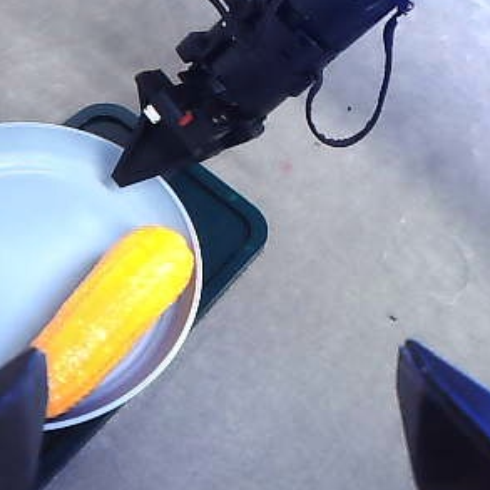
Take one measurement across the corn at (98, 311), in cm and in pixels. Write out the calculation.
Actual size ≈ 4.4 cm
Endpoints: (76, 291), (134, 343)
Size in the image = √((134 - 76)² + (343 - 291)²) = 78 px
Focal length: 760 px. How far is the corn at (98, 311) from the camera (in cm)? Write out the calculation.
Depth = focal length · actual size / size in the image = 760 · 4.4 / 78 = 42.9 cm
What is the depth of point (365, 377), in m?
0.480
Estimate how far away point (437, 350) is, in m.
0.504
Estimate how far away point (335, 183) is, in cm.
57.5
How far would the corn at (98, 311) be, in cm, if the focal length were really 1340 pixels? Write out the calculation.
Depth = focal length · actual size / size in the image = 1340 · 4.4 / 78 = 75.6 cm
